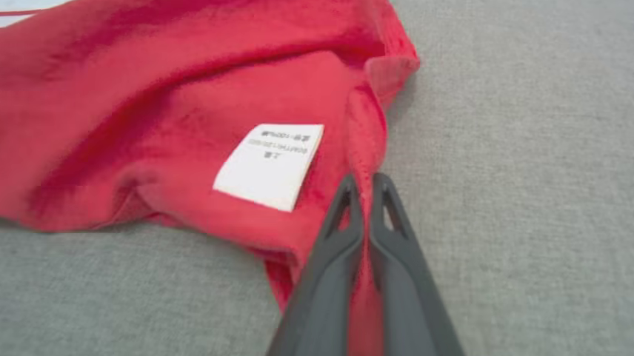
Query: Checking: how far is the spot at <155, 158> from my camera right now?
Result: 168 millimeters.
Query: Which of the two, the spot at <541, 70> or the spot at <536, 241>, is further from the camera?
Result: The spot at <541, 70>.
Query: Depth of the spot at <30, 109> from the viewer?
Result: 177 millimeters.
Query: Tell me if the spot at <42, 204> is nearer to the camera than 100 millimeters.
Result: No.
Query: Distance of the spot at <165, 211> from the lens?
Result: 154 millimeters.
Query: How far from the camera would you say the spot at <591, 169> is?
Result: 148 millimeters.
